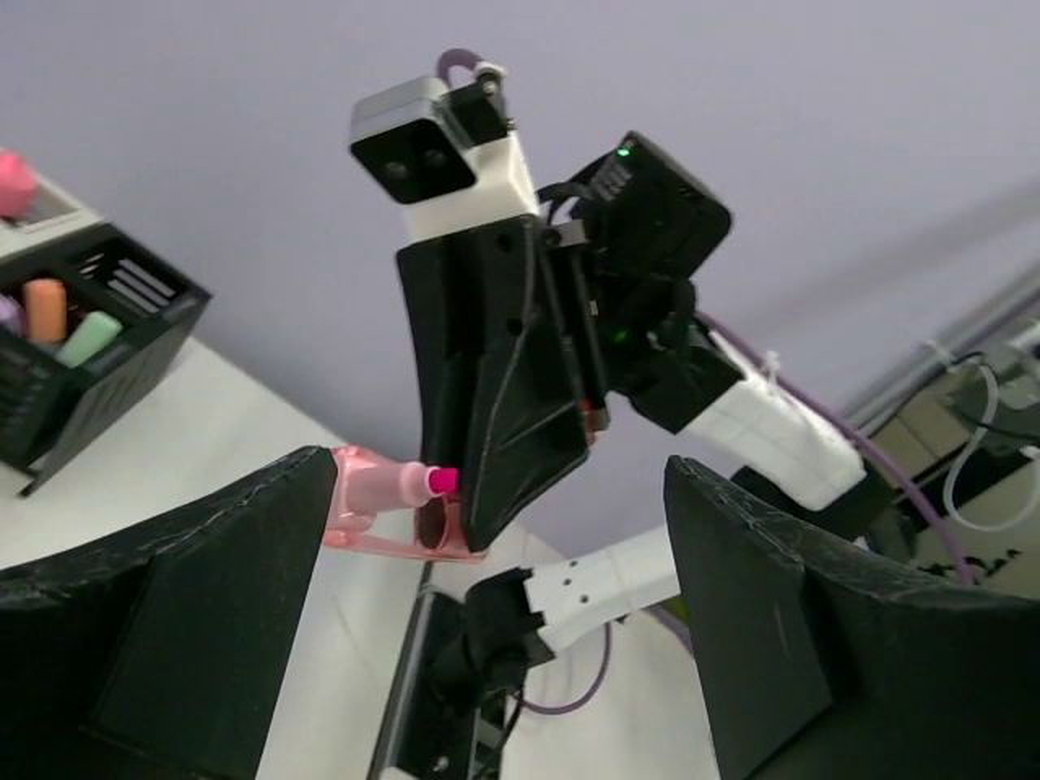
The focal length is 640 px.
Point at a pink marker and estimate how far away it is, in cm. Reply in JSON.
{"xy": [17, 174], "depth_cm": 49.7}
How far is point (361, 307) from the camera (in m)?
0.758
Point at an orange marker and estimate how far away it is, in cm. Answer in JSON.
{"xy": [41, 293], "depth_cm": 47.0}
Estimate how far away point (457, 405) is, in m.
0.242
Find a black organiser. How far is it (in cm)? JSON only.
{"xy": [56, 407], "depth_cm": 45.5}
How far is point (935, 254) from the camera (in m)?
0.676
